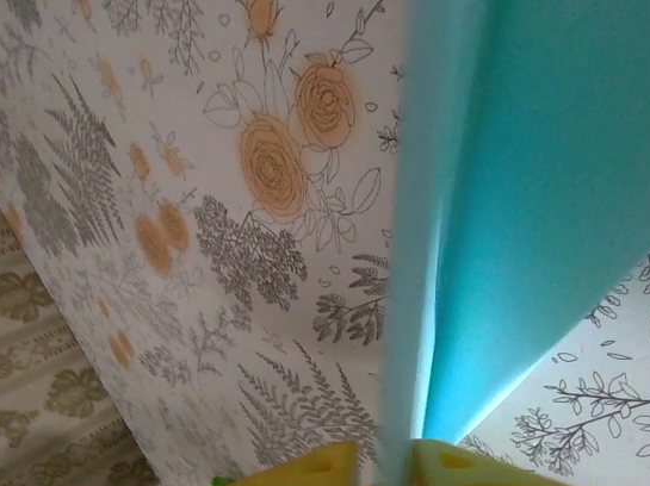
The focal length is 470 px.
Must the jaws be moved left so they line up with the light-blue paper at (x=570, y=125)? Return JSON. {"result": false}
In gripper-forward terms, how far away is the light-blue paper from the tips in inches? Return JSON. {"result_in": 1.3}
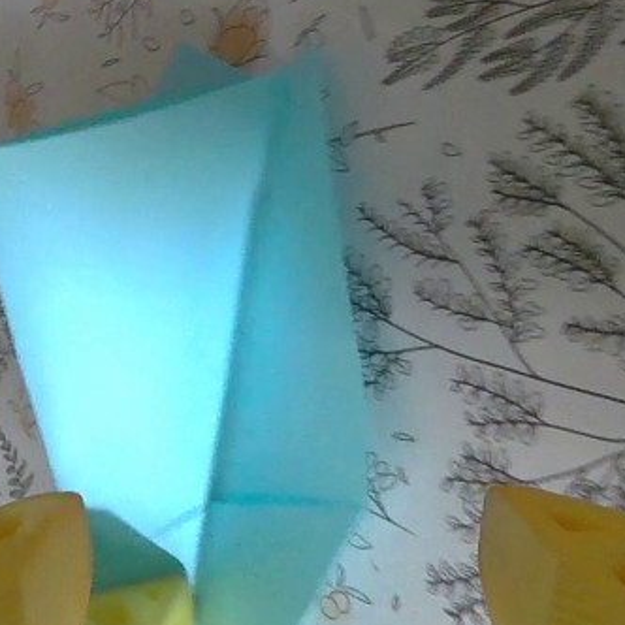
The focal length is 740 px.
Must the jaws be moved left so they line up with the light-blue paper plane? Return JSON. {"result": true}
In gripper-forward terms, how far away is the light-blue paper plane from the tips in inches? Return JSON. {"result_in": 3.5}
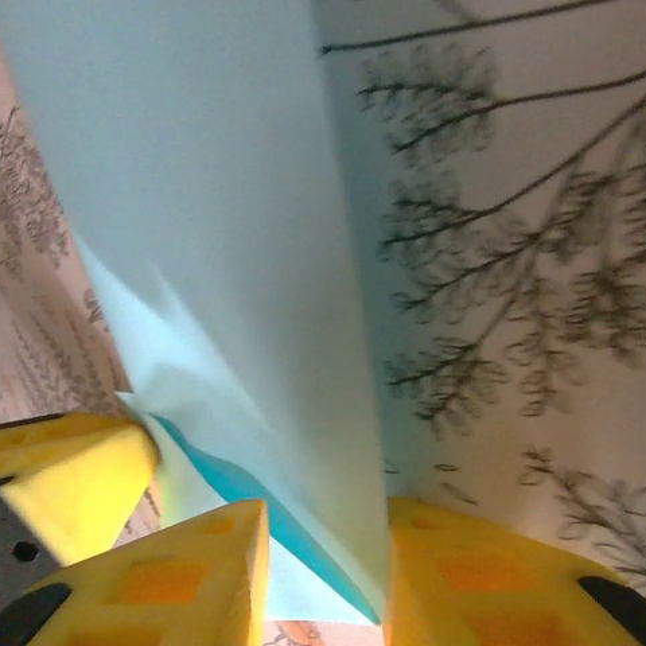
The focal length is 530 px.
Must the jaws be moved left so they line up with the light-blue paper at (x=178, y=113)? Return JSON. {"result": true}
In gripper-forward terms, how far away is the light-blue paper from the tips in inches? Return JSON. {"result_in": 1.0}
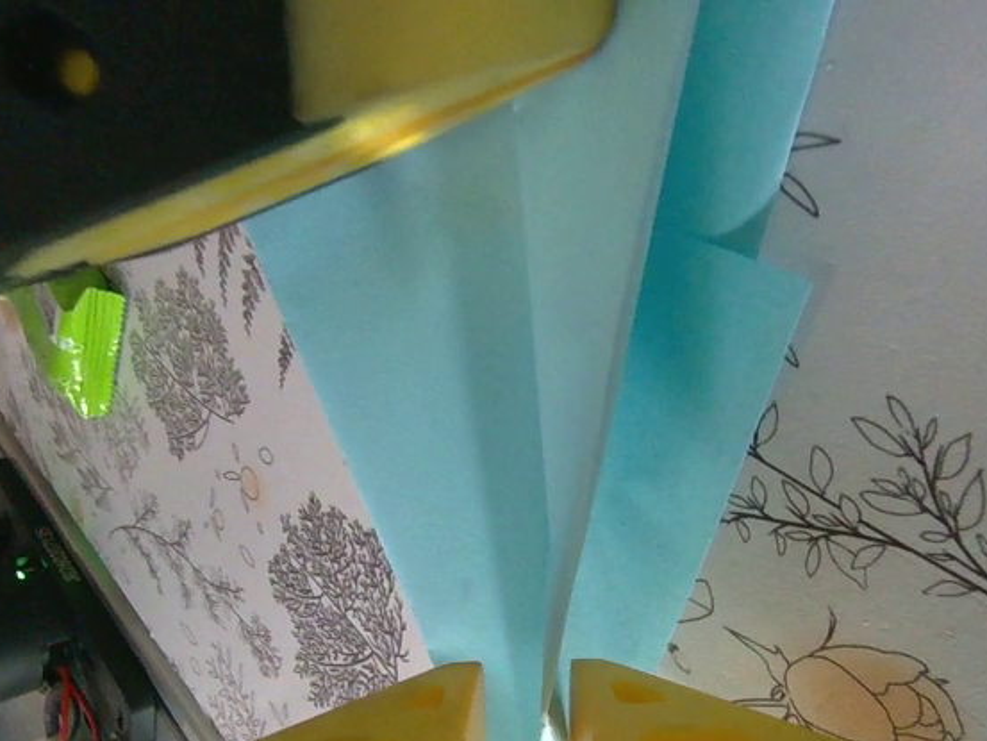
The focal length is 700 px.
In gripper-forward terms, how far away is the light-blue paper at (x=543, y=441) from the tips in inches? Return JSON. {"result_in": 0.7}
